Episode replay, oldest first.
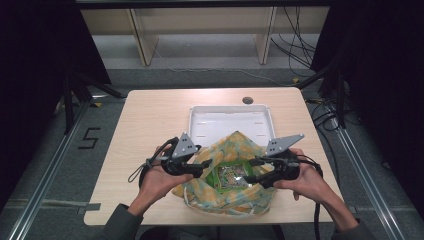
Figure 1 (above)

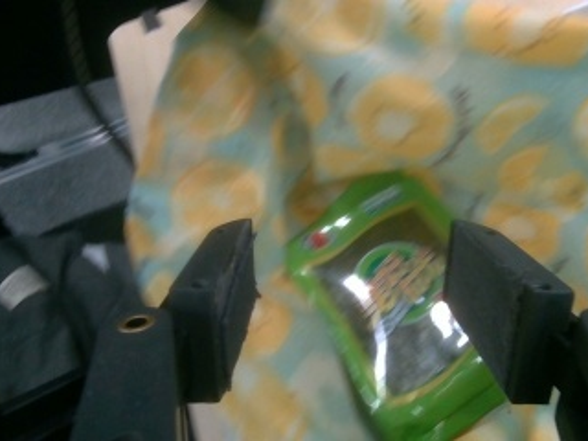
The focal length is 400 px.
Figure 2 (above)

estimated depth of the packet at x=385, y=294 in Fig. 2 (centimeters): 22.5
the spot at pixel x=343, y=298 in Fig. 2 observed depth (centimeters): 22.9
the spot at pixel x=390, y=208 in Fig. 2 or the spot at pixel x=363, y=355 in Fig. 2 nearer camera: spot at pixel x=363, y=355 in Fig. 2
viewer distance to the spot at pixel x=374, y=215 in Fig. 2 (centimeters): 25.2
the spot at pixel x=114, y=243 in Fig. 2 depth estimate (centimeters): 37.8
